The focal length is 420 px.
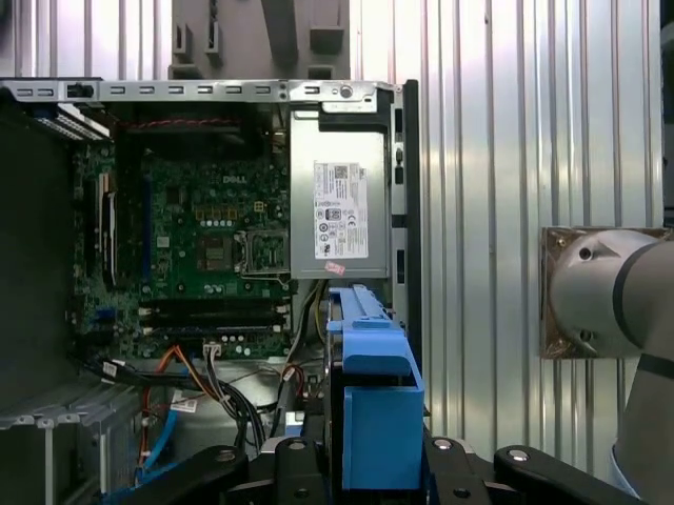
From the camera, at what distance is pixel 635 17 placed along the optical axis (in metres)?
0.519

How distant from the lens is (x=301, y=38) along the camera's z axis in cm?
49.1

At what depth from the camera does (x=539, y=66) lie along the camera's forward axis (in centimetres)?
51.2

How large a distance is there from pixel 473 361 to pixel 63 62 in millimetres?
605

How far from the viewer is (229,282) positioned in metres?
0.472

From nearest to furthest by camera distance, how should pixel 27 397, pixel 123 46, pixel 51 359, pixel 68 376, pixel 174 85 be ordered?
pixel 174 85
pixel 27 397
pixel 51 359
pixel 68 376
pixel 123 46

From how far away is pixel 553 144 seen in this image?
20.15 inches

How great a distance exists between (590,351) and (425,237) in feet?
0.765

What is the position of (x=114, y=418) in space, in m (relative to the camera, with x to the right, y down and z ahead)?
(-0.192, 0.140, 0.360)

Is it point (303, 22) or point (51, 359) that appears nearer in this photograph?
point (51, 359)

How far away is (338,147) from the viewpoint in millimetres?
338

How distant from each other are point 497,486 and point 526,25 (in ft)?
1.863

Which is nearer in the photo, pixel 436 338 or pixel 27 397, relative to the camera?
pixel 27 397

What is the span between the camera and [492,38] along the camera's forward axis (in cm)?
51.0

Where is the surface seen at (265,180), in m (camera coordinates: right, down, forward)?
(-0.078, -0.087, 0.476)

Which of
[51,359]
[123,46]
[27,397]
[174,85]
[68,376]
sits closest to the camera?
[174,85]

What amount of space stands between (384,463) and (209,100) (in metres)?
0.296

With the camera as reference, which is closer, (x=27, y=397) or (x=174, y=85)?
(x=174, y=85)

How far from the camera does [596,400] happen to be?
0.509 meters

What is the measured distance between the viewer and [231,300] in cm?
46.7

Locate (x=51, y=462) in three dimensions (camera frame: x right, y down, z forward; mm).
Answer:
(-225, 163, 327)

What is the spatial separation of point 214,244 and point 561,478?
0.423m

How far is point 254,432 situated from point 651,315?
0.380m
